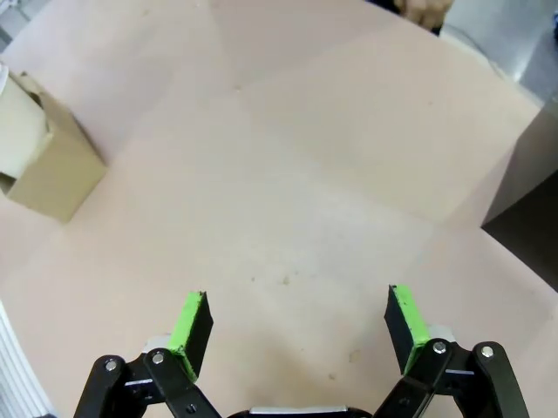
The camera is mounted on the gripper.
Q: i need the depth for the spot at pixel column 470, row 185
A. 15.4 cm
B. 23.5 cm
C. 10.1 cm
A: B.
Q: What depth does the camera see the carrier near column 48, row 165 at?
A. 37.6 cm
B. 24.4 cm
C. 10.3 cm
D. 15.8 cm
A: B.
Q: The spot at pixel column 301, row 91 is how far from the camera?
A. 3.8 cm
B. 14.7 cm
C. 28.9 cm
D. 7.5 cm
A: C.
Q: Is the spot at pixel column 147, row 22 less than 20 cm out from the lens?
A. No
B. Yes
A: A.
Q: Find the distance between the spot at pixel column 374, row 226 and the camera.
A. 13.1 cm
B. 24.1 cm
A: B.
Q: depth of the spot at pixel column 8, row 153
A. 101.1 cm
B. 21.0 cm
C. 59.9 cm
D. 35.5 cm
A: B.
